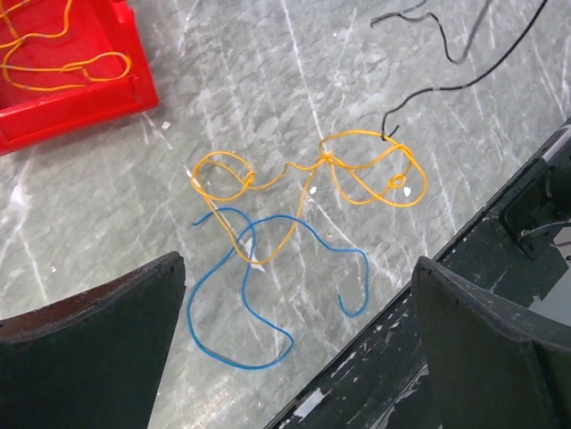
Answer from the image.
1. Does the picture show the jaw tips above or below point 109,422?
Above.
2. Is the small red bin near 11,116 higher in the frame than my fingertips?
Yes.
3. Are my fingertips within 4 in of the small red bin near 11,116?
No.
